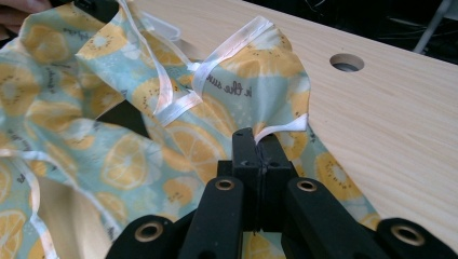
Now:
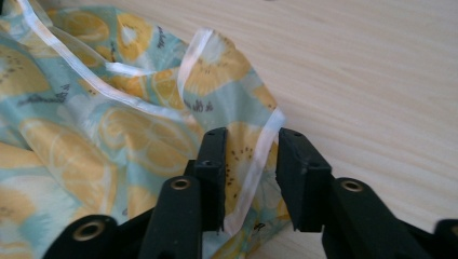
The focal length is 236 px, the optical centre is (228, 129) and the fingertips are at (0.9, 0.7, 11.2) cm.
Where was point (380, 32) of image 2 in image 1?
[445, 110]
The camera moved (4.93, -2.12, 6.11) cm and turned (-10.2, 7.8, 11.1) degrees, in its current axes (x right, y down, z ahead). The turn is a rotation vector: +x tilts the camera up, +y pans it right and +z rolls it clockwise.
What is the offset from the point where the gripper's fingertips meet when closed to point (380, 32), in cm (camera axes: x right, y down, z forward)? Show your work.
Same point in image 1: (445, 110)
Lens distortion: small
Corrected for the turn = (445, 110) rotated by (10.2, -7.8, -11.1) degrees = (389, 35)
Disparity in x = 389 - 380 = 9 px, too small to triangulate
Estimated depth ≈ 23.6 cm
Right of the camera ≈ 15.4 cm
Down from the camera ≈ -9.8 cm
Offset = (right, down, depth) - fingertips = (15.4, -9.8, 23.6) - (0.9, 0.7, 11.2) = (14.5, -10.5, 12.4) cm
Between the fingers? no
